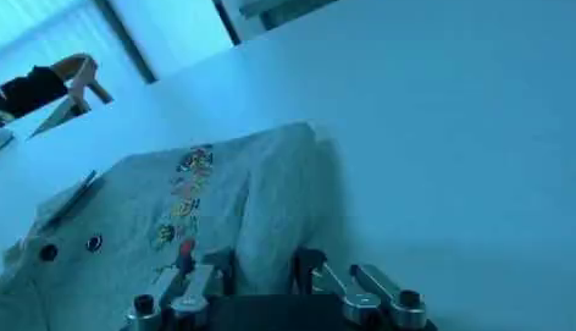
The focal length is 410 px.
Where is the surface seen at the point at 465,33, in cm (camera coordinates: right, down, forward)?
(13.5, -10.1, 32.3)

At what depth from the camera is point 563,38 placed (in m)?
0.271

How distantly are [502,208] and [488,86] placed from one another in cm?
10.3

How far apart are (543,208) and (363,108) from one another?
157 mm

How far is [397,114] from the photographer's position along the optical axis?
290 millimetres

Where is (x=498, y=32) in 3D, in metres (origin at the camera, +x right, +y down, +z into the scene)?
(0.150, -0.095, 0.305)

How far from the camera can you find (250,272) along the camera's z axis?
0.188m

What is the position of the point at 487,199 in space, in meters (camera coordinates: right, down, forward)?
(0.093, 0.016, 0.198)

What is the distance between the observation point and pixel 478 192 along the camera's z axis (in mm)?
203

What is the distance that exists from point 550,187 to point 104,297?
248 mm

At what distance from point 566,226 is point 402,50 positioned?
215mm

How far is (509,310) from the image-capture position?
15.6 cm

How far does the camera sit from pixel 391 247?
197 millimetres

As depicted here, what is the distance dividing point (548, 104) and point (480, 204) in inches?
3.13

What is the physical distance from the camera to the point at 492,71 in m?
0.272

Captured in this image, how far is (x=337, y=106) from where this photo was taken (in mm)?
333

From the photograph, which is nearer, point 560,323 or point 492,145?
point 560,323

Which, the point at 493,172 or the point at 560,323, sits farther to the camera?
the point at 493,172

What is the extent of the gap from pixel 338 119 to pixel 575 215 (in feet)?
0.572

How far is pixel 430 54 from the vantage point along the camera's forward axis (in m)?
0.324
